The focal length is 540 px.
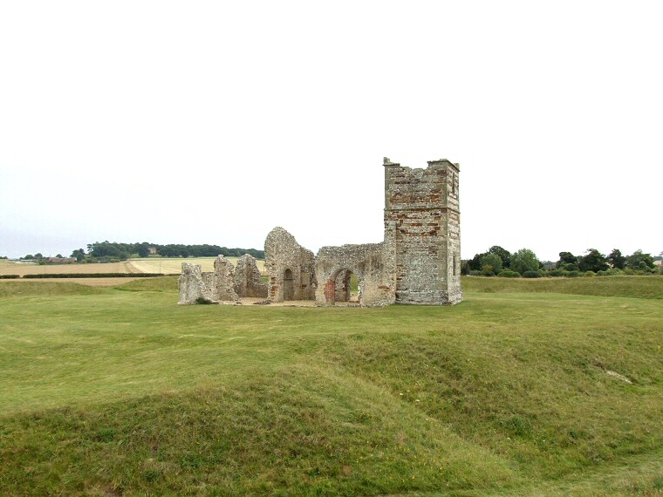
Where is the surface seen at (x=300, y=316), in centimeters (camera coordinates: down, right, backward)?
(312, -143, -2492)

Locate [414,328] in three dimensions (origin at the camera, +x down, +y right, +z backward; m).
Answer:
(2.99, 3.12, -20.20)

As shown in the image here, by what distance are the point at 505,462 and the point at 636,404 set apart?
555cm

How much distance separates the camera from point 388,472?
11531 millimetres

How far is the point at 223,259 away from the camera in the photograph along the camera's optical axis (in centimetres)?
3525

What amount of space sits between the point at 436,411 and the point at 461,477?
2983mm

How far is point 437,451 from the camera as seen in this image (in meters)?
12.5

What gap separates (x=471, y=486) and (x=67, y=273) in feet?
185

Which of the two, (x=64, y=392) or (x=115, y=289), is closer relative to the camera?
(x=64, y=392)

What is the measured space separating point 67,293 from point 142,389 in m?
32.8

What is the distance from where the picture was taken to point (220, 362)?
15961mm

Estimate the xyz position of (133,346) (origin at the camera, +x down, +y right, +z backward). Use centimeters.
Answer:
(354, -712, -1945)

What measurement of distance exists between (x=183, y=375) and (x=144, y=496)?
4.36m

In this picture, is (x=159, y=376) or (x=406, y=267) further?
(x=406, y=267)

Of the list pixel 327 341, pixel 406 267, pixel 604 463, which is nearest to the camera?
pixel 604 463

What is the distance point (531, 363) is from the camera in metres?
17.3

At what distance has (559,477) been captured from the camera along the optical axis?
12117mm

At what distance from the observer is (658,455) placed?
1285 cm

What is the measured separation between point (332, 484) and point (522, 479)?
426 cm

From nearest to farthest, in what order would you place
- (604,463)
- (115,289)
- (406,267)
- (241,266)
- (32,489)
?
(32,489)
(604,463)
(406,267)
(241,266)
(115,289)

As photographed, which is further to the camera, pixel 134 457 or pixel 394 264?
pixel 394 264

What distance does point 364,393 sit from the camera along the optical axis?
14.5 meters

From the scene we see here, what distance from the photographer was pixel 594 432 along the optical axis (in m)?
13.7
